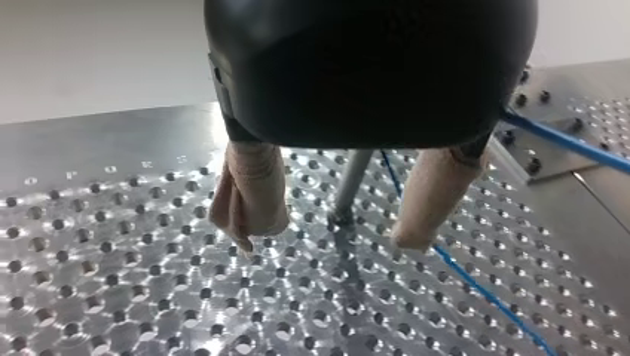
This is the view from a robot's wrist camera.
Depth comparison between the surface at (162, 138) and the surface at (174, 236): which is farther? The surface at (162, 138).
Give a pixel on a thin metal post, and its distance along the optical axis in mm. (351, 181), 249 mm
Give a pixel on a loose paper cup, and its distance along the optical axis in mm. Can't see any loose paper cup.
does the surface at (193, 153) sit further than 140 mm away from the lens Yes.
